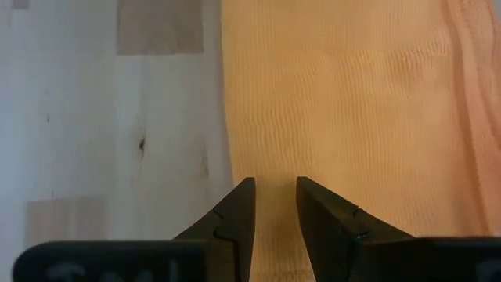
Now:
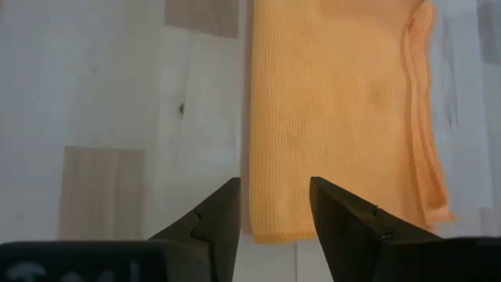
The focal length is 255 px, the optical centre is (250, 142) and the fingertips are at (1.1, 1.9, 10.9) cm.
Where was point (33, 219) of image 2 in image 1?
out of view
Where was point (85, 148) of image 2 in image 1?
[44, 200]
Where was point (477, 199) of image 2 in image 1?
out of view
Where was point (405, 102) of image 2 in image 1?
[452, 70]
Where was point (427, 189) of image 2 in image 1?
[497, 191]
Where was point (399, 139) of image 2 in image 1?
[448, 124]
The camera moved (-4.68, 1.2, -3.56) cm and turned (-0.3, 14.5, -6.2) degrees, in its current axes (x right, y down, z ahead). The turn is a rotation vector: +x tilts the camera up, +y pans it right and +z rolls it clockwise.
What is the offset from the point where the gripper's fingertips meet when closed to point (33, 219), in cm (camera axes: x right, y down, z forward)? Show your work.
Match in image 1: out of view, so can't triangulate
Estimated depth ≈ 11.9 cm
Right of the camera ≈ -10.3 cm
Down from the camera ≈ 3.7 cm
From the fingertips = (right, down, depth) − fingertips = (-10.3, 3.7, 11.9) − (1.1, 1.9, 10.9) = (-11.4, 1.8, 1.0) cm
If I closed now, would that point be between the fingertips? no
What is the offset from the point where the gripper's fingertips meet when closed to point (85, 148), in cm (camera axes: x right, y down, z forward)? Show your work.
Match in image 1: (44, 200)
Lens distortion: small
Without the rotation = (44, 200) rotated by (0.3, -14.5, 6.2) degrees = (-101, 183)
Shift in x = -101 − 85 = -186 px
Pixels from centre = -101 − 250 = -351 px
Depth = (focal length × move right − pixels from centre × move ahead) / shift = (255 × (-4.68) − (-351) × (-3.56)) / (-186) = (-1193.4 − 1249.56) / (-186) = -2442.96 / (-186) = 13.1 cm
Right of the camera = (x − centre x) × depth / focal length = (85 − 250) × 13.1 / 255 = -8.5 cm
Down from the camera = (y − centre y) × depth / focal length = (148 − 142) × 13.1 / 255 = 0.3 cm
From the fingertips = (right, down, depth) − fingertips = (-8.5, 0.3, 13.1) − (1.1, 1.9, 10.9) = (-9.6, -1.6, 2.2) cm
If I closed now, would that point be between the fingertips? no
